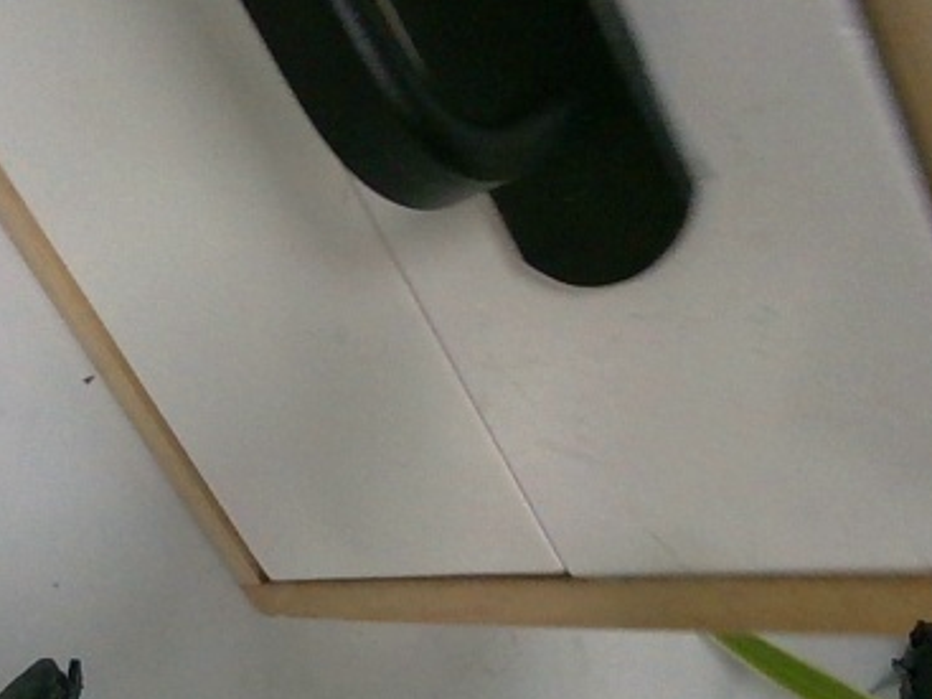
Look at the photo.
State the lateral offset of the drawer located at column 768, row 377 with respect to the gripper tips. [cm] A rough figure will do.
right 5 centimeters
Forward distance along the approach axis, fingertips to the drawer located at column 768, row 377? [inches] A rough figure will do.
2 inches
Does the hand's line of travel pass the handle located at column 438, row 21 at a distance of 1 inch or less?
no
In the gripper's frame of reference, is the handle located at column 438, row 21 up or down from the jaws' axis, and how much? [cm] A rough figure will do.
up 5 centimeters
